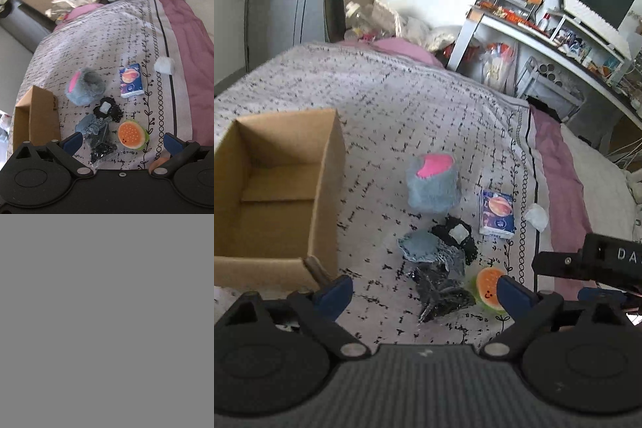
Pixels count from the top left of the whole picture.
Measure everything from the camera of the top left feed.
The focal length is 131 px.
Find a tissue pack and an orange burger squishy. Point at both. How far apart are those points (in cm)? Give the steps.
Tissue pack: pixel (131, 80), depth ≈ 28.0 cm
Orange burger squishy: pixel (131, 135), depth ≈ 23.1 cm
Gap across the image ≈ 10.5 cm
Depth gap = 28.0 - 23.1 = 4.9 cm
Distance = sqrt(gap across the image^2 + depth gap^2) = sqrt(10.5^2 + 4.9^2) = 11.6 cm
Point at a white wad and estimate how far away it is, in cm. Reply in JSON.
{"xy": [164, 66], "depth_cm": 26.5}
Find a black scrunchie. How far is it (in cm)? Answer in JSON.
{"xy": [108, 111], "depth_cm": 28.0}
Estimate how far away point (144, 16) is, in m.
0.40
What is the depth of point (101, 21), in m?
0.47
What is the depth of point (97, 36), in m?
0.42
